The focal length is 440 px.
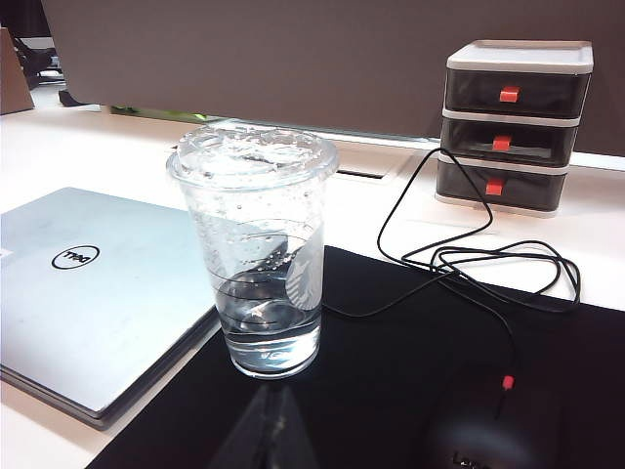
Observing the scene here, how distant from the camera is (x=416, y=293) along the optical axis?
364 mm

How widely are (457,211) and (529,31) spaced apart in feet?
0.797

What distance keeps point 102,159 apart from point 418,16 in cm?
51.6

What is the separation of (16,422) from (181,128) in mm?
658

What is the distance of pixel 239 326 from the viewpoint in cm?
26.9

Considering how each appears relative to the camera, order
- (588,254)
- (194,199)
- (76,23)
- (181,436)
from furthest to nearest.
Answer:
(76,23) → (588,254) → (181,436) → (194,199)

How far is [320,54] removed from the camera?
2.221 feet

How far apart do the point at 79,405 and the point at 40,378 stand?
40 mm

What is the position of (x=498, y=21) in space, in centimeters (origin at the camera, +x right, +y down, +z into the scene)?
(22.1, -25.9, 54.8)

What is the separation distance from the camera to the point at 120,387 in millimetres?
272

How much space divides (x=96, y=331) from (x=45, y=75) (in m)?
1.379

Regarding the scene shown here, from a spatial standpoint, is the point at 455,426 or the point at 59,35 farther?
the point at 59,35

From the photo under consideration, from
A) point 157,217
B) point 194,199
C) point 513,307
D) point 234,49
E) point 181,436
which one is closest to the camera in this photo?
point 194,199

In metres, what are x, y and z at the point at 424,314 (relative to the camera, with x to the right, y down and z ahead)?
(0.082, 0.062, 0.342)

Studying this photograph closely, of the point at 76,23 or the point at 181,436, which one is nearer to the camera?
the point at 181,436

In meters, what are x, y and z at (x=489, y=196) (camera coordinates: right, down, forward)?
(0.190, -0.040, 0.492)

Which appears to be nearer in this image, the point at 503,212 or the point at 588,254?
the point at 588,254

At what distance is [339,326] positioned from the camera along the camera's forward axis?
0.333 metres

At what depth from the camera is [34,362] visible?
0.964 feet

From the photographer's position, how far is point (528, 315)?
0.336 meters

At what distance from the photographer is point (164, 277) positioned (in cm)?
37.3

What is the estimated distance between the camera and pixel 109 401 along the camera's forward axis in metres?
0.264

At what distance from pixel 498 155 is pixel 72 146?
2.264 feet
